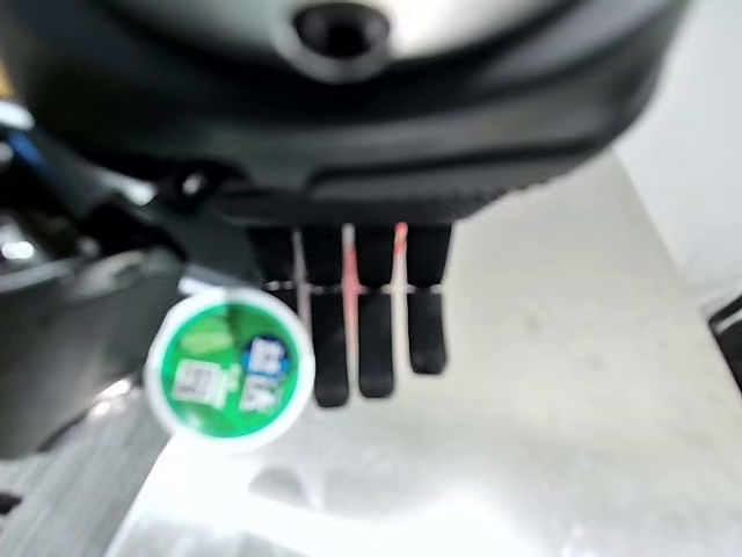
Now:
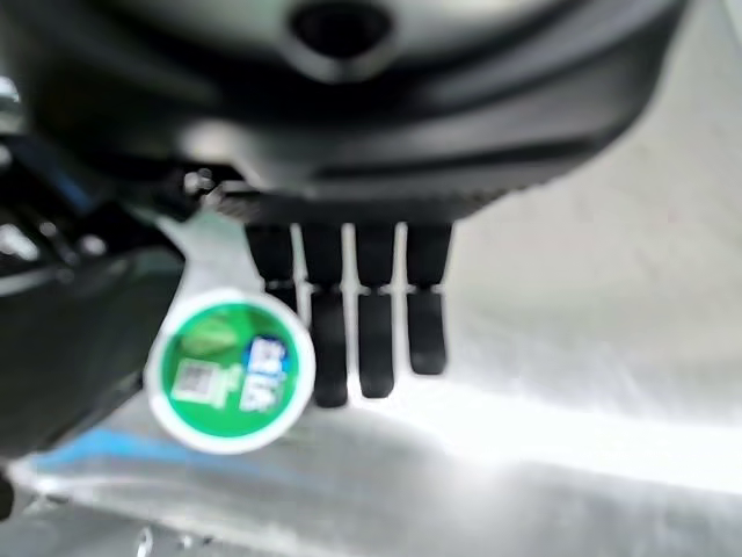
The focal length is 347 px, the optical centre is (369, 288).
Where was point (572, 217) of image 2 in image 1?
[559, 424]
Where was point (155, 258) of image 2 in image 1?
on the gripper
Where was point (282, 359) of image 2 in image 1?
moved
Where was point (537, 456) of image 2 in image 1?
out of view
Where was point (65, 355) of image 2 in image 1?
on the gripper
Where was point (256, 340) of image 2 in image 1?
moved
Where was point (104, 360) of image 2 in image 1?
on the gripper
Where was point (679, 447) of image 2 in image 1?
out of view
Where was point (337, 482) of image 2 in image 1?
out of view
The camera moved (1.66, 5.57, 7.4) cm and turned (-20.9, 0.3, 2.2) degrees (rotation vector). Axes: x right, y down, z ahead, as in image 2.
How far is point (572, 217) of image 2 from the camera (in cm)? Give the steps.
Match in image 1: (559, 424)
Lens distortion: small
With the camera's turn undone = (559, 424) rotated by (20.9, -0.3, -2.2) degrees = (547, 284)
Shift in y = 284 - 217 = 67 px
Pixels from centre = 284 - 288 = -4 px
Depth = (focal length * move down - pixels from centre * move ahead) / shift = (347 * 5.57 - (-4) * 7.4) / 67 = (1932.79 - (-29.6)) / 67 = 1962.39 / 67 = 29.3 cm
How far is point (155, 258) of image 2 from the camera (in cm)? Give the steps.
Match in image 1: it moves with the camera, so can't triangulate
Depth by eye ~ 7.0 cm
